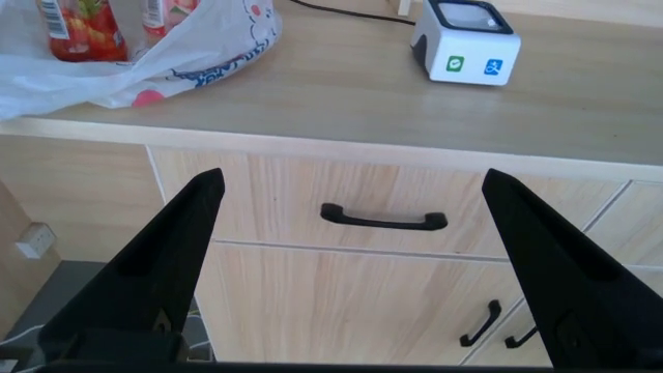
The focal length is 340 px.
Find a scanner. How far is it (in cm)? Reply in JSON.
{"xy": [466, 50], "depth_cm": 37.4}
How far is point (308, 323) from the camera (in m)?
0.517
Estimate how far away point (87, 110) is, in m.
0.283
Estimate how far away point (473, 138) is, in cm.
31.8
